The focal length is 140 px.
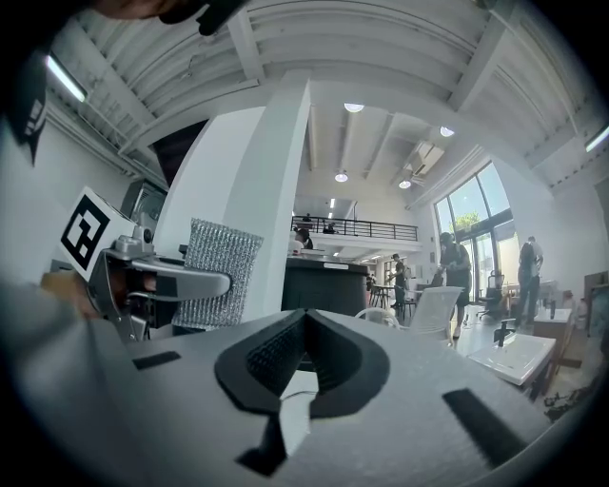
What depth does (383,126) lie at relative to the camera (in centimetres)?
380.9

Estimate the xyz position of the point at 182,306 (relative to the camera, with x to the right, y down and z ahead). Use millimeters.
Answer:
(-141, 75, 120)

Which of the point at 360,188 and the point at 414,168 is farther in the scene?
the point at 360,188

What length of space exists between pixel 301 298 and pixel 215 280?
623 millimetres

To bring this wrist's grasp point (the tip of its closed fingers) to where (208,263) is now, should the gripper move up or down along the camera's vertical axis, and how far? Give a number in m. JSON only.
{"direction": "up", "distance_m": 0.026}

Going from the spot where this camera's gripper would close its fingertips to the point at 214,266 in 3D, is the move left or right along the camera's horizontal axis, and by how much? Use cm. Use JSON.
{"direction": "left", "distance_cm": 9.7}

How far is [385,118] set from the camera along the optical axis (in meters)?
3.50

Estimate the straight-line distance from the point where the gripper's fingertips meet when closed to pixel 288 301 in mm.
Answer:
640

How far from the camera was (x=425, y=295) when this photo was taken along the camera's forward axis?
818mm

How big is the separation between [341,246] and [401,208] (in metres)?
3.58

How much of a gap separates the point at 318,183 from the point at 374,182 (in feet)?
8.93

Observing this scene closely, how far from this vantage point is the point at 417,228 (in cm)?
610.4

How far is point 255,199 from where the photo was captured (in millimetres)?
494

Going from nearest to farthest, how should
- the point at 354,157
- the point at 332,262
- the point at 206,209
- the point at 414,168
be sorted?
the point at 332,262, the point at 206,209, the point at 414,168, the point at 354,157

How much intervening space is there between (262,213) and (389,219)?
7.18 meters

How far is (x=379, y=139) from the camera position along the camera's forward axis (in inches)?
170.65

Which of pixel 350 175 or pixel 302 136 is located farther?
pixel 350 175

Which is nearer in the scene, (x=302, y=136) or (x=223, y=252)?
(x=223, y=252)

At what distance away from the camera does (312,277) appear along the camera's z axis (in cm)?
72.0

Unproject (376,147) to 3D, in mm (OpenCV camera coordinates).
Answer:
(2614, -3555, 4720)

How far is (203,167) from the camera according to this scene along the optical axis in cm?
99.9

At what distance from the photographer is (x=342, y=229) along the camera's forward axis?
6841 mm

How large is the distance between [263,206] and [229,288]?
0.39 m

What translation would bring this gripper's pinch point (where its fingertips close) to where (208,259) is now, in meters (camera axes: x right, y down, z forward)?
(-0.103, -0.031, 0.031)

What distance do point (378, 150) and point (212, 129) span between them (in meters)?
5.71

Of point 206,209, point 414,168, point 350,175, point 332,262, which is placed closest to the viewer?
point 332,262

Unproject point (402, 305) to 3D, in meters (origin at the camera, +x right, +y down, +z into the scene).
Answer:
(2.375, 1.706, 3.094)
